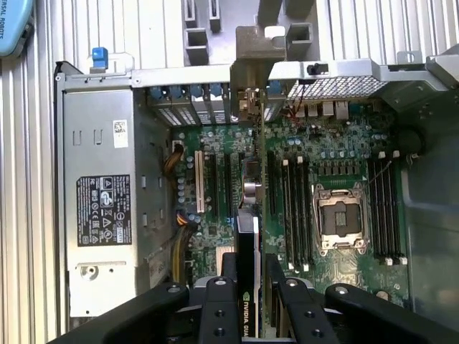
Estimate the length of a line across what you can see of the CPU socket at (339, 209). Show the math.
Real span ≈ 8.3 cm
Opposite edges: (338, 189), (343, 248)
Apparent span = √((343 - 338)² + (248 - 189)²) = 59 px
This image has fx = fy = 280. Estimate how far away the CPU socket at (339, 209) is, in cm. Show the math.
Depth = focal length · real span / apparent span = 280 · 8.3 / 59 = 39.4 cm
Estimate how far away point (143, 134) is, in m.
0.288
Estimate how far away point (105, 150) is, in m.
0.261
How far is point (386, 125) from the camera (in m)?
0.406
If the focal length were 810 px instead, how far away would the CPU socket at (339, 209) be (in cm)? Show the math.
Depth = focal length · real span / apparent span = 810 · 8.3 / 59 = 113.9 cm
